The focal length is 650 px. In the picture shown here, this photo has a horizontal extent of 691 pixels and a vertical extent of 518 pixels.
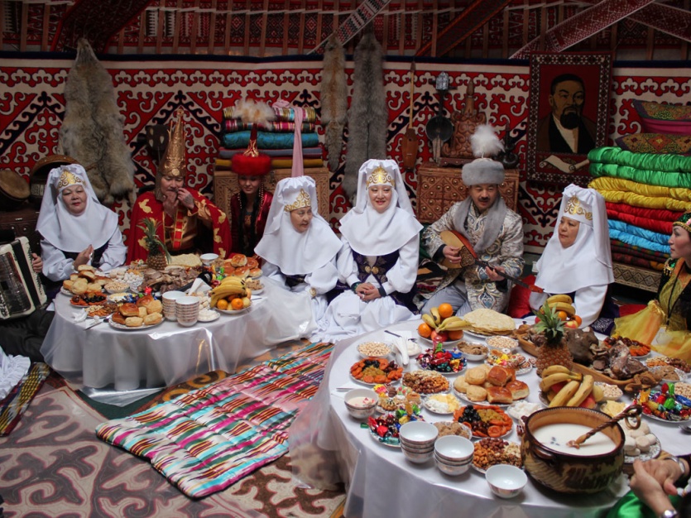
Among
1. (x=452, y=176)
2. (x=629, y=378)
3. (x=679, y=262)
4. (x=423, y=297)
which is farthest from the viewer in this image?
(x=452, y=176)

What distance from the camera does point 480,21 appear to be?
800 cm

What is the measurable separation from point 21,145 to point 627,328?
681 centimetres

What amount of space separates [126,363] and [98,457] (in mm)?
765

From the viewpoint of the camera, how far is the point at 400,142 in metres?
8.80

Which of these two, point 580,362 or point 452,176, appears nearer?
point 580,362

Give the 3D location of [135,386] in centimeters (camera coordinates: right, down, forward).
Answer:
(-156, 94, 490)

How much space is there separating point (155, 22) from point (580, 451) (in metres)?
7.64

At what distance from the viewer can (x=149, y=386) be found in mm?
4942

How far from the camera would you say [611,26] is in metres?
7.79

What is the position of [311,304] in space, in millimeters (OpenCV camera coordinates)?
(-301, 408, 5830)

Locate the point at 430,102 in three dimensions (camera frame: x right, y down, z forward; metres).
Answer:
(1.12, -2.05, 8.54)

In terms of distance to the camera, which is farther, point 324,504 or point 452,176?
point 452,176

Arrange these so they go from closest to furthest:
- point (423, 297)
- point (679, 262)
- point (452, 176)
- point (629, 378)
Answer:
point (629, 378) → point (679, 262) → point (423, 297) → point (452, 176)

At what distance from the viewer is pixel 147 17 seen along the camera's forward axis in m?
8.29

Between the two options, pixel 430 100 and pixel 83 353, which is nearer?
pixel 83 353

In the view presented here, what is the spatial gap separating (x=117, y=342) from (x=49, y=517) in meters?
1.29

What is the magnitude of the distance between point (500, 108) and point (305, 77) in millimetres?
2553

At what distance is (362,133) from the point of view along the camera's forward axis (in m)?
8.50

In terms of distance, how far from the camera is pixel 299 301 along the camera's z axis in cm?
573

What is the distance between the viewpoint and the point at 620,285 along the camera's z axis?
7.37 metres

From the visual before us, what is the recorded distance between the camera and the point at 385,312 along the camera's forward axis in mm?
5626

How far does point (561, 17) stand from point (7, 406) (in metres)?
7.18
